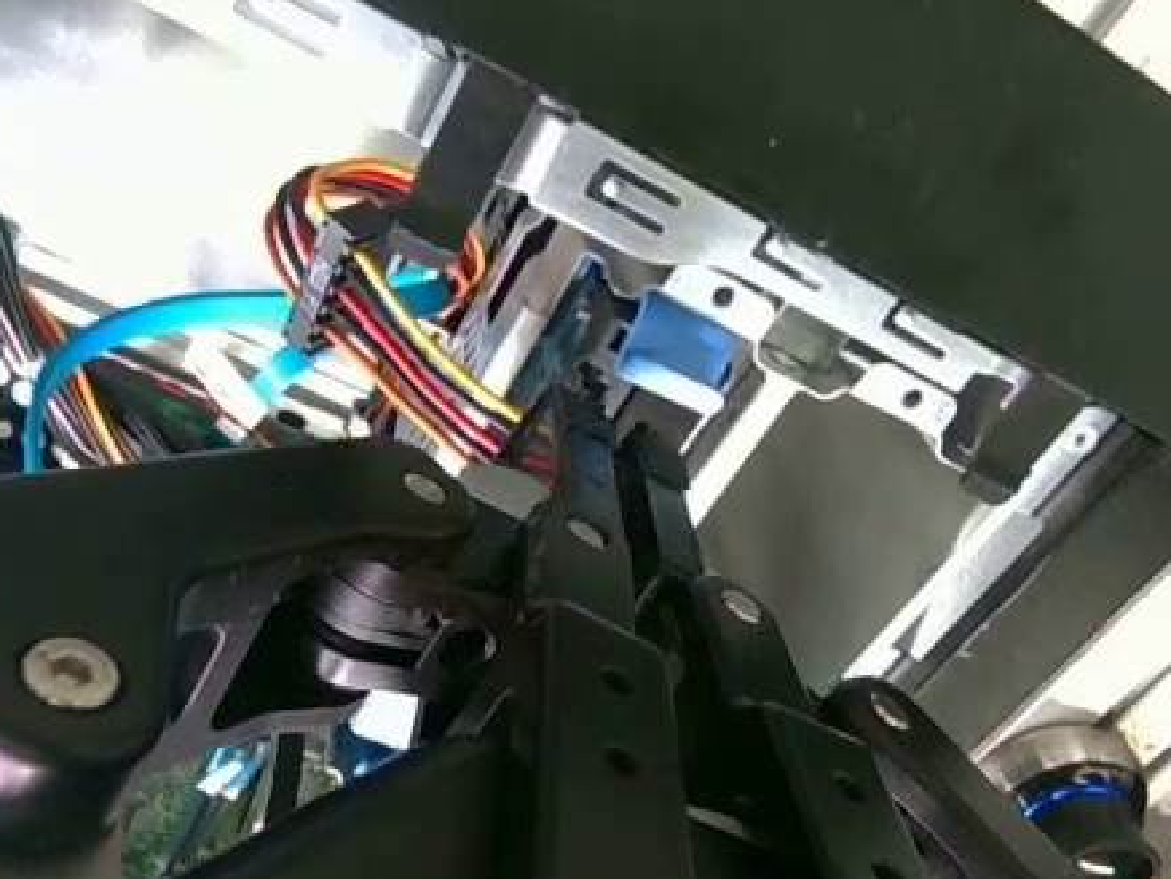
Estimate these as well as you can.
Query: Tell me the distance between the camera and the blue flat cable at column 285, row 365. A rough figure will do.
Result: Around 251 mm.
